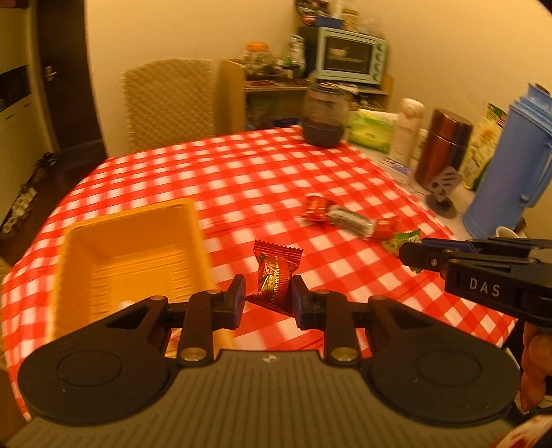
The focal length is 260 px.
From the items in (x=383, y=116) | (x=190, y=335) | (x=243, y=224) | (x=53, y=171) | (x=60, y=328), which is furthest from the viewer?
(x=53, y=171)

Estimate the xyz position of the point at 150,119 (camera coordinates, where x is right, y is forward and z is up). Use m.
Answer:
(-0.561, 1.065, 0.466)

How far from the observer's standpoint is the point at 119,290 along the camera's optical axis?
31.0 cm

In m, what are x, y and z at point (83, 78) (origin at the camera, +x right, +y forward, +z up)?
(-2.062, 1.985, 1.544)

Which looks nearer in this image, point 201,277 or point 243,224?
point 201,277

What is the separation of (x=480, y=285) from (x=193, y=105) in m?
1.266

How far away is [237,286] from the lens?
12.4 centimetres

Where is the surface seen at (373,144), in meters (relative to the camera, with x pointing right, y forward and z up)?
(0.308, 0.690, 0.213)

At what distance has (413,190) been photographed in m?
0.548

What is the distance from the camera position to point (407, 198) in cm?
50.6

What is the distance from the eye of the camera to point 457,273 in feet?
0.378

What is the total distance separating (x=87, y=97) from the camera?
84.18 inches

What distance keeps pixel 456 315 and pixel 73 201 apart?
30.10 inches

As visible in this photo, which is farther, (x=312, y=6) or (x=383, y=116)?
(x=312, y=6)

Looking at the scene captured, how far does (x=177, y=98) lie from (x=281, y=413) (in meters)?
1.269

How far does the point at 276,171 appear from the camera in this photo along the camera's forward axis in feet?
1.851

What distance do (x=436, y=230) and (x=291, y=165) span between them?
0.352 m

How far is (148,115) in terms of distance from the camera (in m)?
1.048

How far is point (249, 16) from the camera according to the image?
109.4 centimetres

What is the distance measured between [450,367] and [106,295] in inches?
15.10

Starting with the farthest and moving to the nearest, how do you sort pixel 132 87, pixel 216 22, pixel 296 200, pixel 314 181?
pixel 216 22, pixel 132 87, pixel 314 181, pixel 296 200

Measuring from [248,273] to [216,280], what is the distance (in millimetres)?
45

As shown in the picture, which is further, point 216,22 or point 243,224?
point 216,22
